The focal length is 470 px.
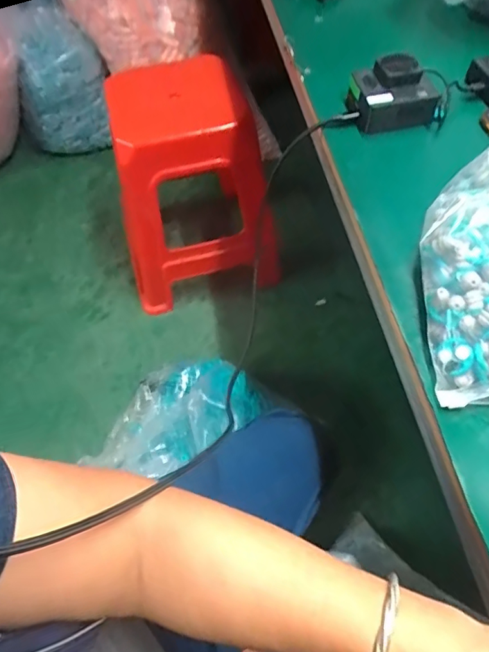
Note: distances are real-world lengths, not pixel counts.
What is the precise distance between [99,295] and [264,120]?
657mm

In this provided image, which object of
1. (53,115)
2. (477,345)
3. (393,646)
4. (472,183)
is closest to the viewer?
(393,646)

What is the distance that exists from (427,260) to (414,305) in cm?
3.7

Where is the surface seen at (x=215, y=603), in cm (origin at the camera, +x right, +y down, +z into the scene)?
(-1.6, 15.3, 26.2)

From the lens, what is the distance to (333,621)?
0.251 meters

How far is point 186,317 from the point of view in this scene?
126.4cm

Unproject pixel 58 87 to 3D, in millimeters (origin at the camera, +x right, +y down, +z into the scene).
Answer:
(-470, -603, 1202)

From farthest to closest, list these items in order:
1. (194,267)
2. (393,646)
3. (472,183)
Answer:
(194,267) > (472,183) > (393,646)

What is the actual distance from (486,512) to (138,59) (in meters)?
1.197

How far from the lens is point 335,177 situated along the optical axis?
0.474m

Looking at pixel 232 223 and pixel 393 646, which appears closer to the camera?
pixel 393 646

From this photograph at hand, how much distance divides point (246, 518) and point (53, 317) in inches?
43.76

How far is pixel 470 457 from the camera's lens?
321mm

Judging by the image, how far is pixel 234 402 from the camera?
0.960 m

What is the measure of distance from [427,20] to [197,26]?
65.5 centimetres

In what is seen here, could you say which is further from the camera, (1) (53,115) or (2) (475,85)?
(1) (53,115)

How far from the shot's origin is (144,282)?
3.835ft

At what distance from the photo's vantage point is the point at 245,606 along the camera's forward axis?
0.259 metres

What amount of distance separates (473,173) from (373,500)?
82.7cm

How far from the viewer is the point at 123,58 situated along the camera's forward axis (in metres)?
1.185

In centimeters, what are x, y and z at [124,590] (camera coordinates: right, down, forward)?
(-6.7, 14.7, 26.4)

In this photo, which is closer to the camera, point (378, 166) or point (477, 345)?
point (477, 345)

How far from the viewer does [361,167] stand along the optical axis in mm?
467
